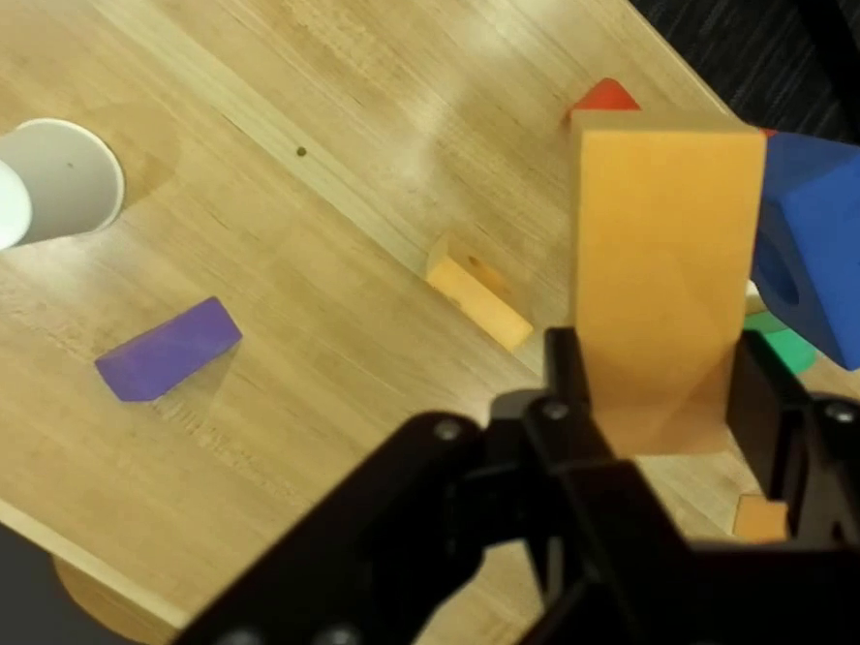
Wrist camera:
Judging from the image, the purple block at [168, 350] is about 9.7 centimetres long.
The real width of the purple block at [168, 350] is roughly 4.2 centimetres.
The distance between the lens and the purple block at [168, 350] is 49.2 centimetres.
